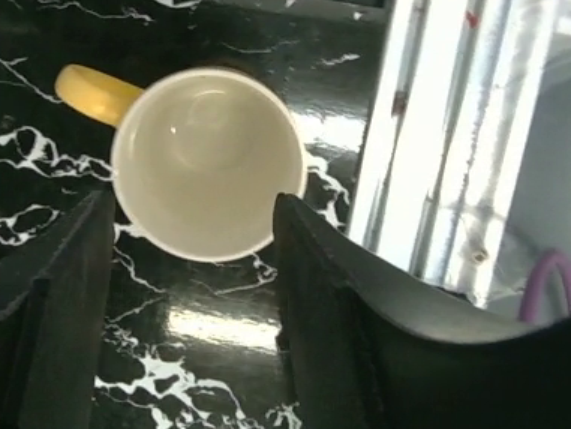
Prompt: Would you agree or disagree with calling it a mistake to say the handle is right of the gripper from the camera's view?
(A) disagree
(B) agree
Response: (B) agree

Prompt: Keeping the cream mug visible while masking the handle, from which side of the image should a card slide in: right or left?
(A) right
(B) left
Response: (B) left

